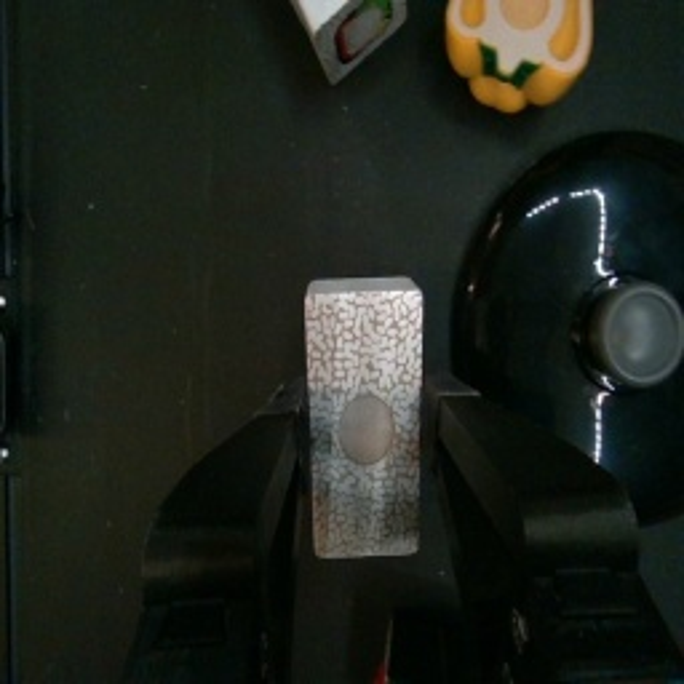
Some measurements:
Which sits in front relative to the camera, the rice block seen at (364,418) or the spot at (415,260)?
rice block seen at (364,418)
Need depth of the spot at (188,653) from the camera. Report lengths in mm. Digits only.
66
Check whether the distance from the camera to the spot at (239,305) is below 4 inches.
nope
